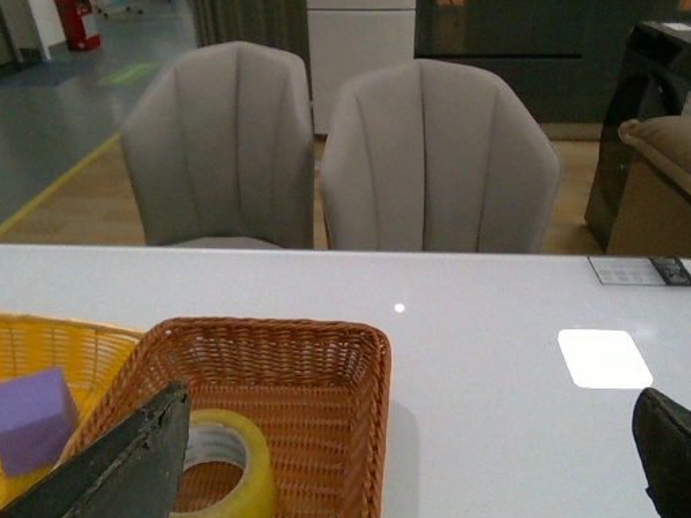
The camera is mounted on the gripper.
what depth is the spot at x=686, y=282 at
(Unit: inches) Roughly 29.7 in.
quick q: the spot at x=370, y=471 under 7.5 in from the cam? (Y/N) N.
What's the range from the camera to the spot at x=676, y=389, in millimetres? 575 mm or so.
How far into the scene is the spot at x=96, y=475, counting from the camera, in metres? The spot at x=96, y=475 sits about 0.073 m away.
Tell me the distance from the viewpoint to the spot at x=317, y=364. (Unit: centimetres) About 55.0 cm.
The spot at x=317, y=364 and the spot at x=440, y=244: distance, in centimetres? Around 55.6 cm, point to point.
